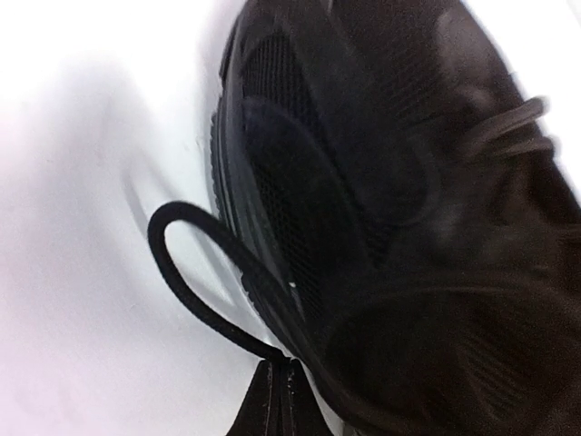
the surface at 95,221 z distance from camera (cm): 9.7
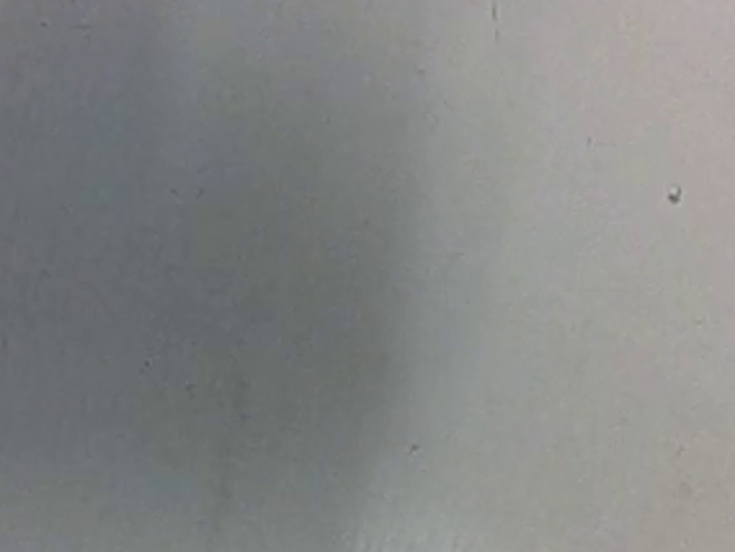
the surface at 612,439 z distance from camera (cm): 20.2
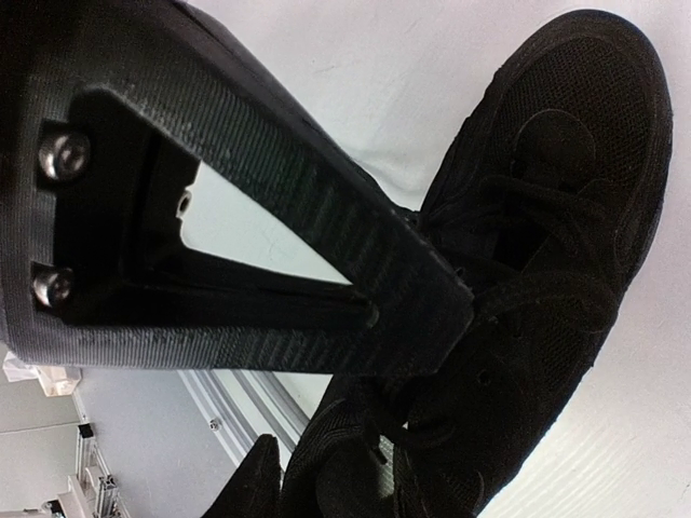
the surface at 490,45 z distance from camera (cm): 17.9
